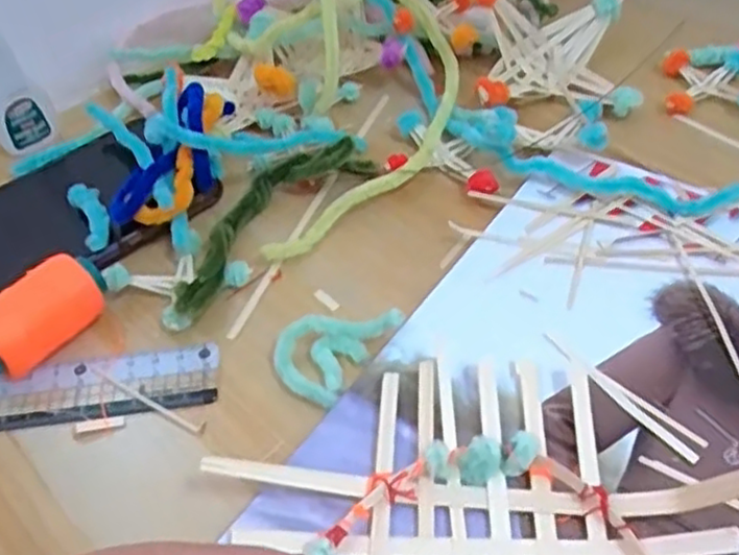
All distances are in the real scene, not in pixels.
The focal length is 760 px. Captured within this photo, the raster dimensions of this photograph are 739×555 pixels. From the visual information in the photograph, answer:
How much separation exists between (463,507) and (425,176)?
16.9cm

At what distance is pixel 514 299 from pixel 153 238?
16.7 cm

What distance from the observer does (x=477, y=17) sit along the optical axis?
1.437 feet

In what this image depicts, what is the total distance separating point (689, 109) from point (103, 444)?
31.6cm

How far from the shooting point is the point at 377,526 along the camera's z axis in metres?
0.242

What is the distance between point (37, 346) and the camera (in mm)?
302

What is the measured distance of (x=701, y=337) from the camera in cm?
28.6

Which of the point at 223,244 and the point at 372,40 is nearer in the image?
the point at 223,244

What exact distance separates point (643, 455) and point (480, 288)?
0.091m

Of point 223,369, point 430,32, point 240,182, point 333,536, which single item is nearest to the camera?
point 333,536

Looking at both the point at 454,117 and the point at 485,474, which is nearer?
the point at 485,474

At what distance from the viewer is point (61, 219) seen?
1.315 feet

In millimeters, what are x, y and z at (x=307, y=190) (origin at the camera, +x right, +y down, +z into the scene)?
(-30, -43, 371)

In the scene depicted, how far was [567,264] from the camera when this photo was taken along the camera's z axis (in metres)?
0.315

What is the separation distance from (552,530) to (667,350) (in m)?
0.089

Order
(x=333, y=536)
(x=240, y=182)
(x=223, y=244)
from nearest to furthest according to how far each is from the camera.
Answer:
(x=333, y=536) → (x=223, y=244) → (x=240, y=182)

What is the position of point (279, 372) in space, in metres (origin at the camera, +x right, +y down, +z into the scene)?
(-0.035, 0.037, 0.293)

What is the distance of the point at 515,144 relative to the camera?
1.149 feet

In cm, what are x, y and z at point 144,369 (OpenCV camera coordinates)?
(-8.9, 3.7, 30.0)

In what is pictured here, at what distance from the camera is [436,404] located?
0.871ft

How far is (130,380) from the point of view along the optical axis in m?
0.297

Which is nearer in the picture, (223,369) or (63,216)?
(223,369)
